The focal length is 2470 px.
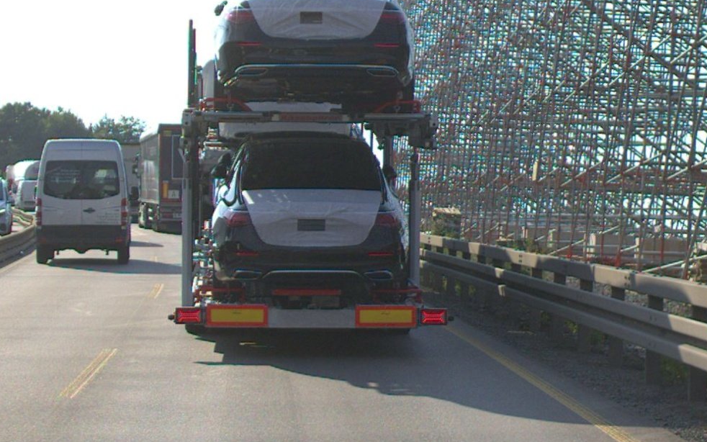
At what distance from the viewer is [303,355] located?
2351 centimetres

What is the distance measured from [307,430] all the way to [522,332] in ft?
38.7

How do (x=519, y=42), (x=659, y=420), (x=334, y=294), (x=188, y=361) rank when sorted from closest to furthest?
(x=659, y=420), (x=188, y=361), (x=334, y=294), (x=519, y=42)

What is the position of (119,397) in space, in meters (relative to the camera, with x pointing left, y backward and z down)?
(1.74, -18.38, 1.30)

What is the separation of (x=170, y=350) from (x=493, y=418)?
24.8 feet

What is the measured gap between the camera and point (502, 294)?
34.2 m

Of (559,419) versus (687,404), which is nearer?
(559,419)

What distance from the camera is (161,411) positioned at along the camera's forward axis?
674 inches

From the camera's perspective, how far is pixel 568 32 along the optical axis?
6318 cm

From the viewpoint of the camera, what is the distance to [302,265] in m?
22.3

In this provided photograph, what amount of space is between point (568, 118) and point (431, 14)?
134 ft

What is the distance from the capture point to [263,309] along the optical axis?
73.6 ft

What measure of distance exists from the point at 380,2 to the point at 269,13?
101 cm

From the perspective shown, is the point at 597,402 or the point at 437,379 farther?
the point at 437,379

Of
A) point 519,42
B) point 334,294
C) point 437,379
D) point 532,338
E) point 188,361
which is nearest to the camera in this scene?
point 437,379

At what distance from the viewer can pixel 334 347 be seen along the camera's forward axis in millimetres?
24491

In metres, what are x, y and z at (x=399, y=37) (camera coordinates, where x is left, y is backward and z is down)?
(-0.41, -22.11, -1.63)

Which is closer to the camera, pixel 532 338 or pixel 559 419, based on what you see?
pixel 559 419

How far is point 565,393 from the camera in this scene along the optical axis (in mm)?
19095

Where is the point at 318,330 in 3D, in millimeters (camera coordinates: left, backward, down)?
(314, -22258, 981)

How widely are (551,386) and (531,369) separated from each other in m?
1.82

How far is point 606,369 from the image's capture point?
2173 centimetres

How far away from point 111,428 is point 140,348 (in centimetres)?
794
